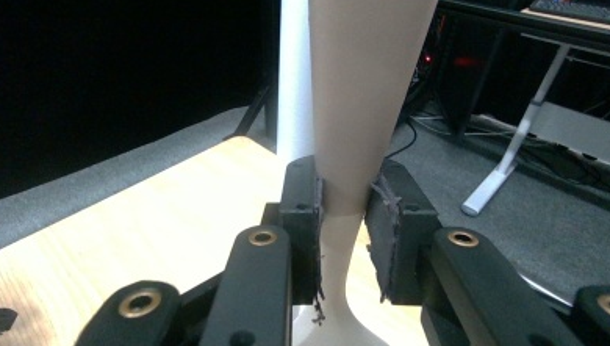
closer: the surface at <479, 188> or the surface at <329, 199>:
surface at <329, 199>
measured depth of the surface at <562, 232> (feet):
5
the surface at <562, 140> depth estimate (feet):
5
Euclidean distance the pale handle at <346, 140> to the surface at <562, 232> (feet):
6
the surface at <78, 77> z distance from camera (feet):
4
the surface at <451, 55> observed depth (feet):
6
